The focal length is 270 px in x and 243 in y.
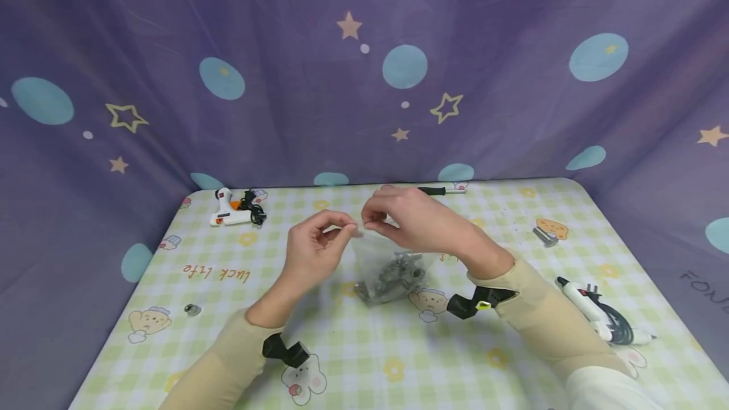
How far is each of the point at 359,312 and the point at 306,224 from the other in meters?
0.24

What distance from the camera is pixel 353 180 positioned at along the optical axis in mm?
670

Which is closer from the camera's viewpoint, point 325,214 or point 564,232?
point 325,214

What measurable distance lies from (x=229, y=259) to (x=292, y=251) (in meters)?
0.30

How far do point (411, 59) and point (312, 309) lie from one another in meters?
0.50

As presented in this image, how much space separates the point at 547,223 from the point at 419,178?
12.11 inches

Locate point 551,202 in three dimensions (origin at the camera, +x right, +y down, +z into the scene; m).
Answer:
(0.432, -0.008, 0.654)

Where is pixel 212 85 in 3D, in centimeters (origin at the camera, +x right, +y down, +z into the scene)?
(-26.7, -22.4, 45.5)

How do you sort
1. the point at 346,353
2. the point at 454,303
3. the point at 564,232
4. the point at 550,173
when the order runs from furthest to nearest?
1. the point at 550,173
2. the point at 564,232
3. the point at 346,353
4. the point at 454,303

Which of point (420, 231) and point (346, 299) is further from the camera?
point (346, 299)

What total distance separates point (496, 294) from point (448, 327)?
0.20 m

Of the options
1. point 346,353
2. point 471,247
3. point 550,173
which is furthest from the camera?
point 550,173

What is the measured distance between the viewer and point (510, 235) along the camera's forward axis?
590 millimetres

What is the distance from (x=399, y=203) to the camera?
1.010 feet

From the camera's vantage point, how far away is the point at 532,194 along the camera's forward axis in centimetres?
66.3

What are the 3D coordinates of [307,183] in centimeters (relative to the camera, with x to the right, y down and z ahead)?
(-15.9, -5.9, 66.6)

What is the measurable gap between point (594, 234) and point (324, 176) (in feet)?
2.04

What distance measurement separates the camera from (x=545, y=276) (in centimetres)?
52.7

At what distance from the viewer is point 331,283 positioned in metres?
0.52

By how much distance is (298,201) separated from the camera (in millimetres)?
661

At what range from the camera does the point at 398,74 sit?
446mm

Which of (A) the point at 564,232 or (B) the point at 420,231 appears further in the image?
(A) the point at 564,232

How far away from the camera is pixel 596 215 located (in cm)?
62.4
